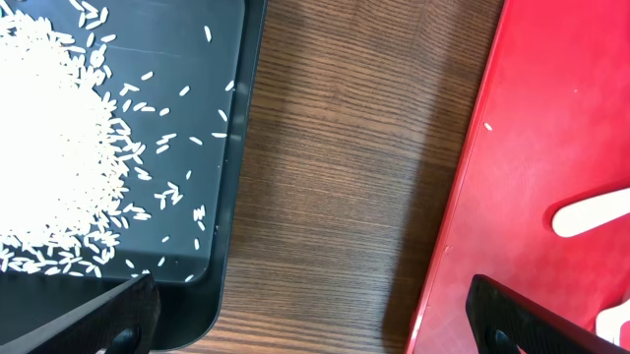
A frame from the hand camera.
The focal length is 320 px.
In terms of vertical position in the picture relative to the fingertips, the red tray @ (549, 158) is further up.
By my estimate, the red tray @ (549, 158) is 208mm from the camera.
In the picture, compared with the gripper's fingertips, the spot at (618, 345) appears lower.
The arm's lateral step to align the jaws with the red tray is 154mm right.
